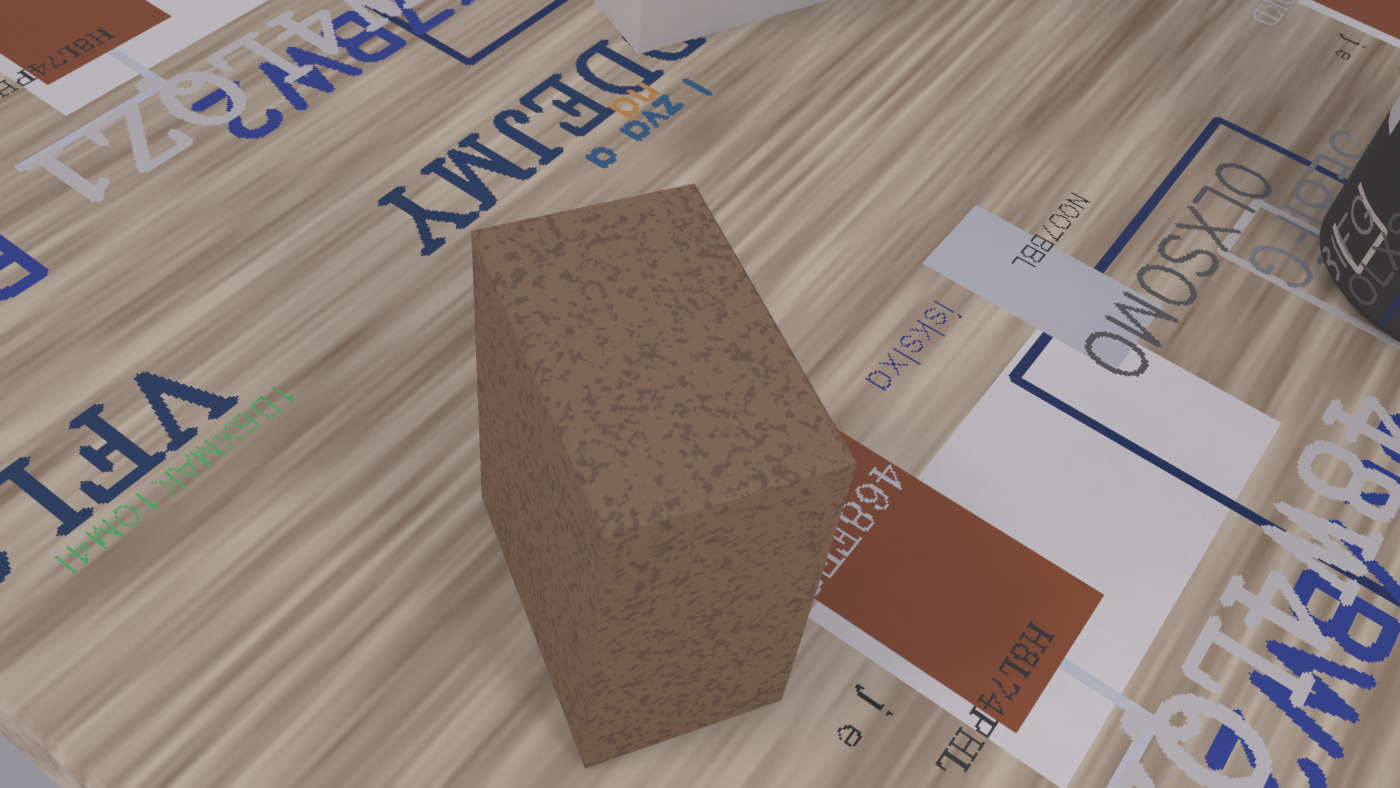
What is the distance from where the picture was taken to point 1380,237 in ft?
1.13

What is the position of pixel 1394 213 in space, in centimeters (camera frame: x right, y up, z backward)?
(17.0, 4.4, -34.0)

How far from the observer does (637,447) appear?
21.0 centimetres

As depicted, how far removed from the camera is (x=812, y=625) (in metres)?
0.29

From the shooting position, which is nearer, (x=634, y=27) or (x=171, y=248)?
(x=171, y=248)

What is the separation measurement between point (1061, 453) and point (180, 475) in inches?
7.76

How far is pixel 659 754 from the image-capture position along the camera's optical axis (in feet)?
0.88

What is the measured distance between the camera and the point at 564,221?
23.9 cm

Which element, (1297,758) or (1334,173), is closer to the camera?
(1297,758)

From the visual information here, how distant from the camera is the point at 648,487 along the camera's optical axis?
20.6 cm

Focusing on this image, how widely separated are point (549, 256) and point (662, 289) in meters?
0.02

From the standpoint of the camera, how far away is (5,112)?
0.36 metres

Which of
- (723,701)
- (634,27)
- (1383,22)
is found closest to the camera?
(723,701)

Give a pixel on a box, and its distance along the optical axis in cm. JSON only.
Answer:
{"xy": [649, 465], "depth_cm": 20.8}

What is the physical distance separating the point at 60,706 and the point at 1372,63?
0.41 m

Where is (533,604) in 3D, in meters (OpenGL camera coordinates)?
(-0.033, -0.041, -0.271)

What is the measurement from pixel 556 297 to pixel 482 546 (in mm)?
83

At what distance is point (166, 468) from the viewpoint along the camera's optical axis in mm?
296
